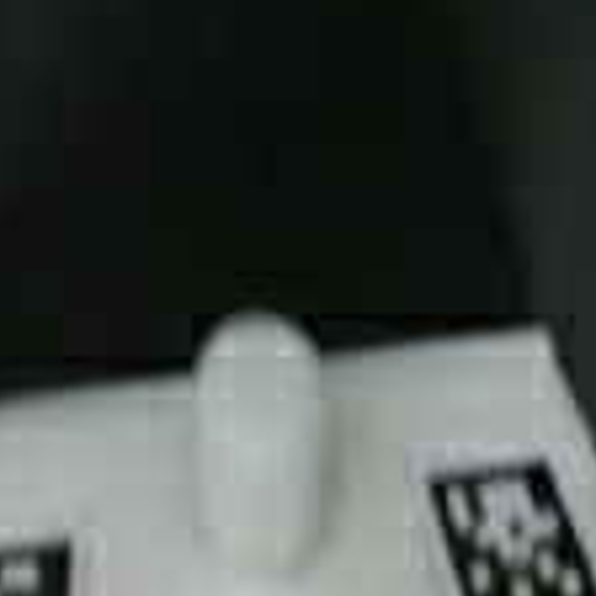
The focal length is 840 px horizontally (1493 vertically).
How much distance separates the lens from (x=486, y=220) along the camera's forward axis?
14.8cm

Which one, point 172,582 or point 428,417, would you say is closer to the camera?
point 172,582

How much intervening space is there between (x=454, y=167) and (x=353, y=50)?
2.2 centimetres

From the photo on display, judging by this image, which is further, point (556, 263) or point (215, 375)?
point (556, 263)

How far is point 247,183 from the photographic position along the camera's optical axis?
0.137 m

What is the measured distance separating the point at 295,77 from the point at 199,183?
1.8 cm

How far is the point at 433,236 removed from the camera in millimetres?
147

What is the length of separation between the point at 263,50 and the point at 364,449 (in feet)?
0.133

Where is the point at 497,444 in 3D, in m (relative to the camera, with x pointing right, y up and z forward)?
(0.033, -0.014, 0.143)

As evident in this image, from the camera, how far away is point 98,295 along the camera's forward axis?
0.453ft

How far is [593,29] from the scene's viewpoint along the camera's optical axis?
5.57 inches

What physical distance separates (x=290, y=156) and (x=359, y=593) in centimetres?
4.1

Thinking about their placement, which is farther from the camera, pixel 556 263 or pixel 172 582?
pixel 556 263

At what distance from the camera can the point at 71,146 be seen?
13.0 centimetres

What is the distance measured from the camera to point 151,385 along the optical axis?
144mm

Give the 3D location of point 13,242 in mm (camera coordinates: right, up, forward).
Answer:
(-46, 5, 132)

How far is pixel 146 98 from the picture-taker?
0.130 meters

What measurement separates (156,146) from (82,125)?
0.012 metres

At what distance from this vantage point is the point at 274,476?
0.386ft

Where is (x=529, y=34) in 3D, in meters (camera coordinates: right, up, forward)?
(0.037, 0.024, 0.140)
